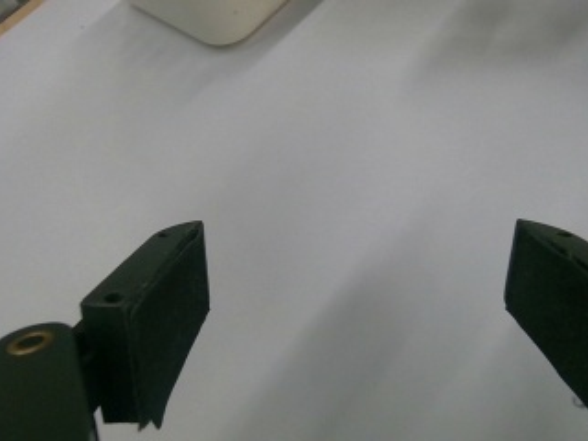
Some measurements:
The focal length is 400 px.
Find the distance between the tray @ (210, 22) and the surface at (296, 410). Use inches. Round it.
8in
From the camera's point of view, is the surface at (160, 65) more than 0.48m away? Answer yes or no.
no
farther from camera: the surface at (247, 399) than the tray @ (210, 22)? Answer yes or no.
no
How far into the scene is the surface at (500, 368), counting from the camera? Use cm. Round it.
13cm
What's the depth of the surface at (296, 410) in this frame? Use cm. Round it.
14cm
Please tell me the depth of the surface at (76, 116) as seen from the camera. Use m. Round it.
0.25m
